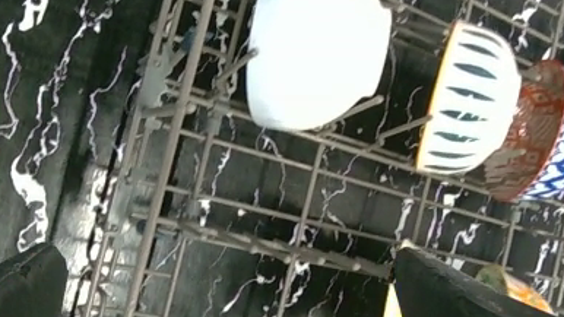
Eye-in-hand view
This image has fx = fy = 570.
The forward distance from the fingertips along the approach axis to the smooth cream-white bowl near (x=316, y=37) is 0.19m.
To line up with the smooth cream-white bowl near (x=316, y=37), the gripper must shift right.
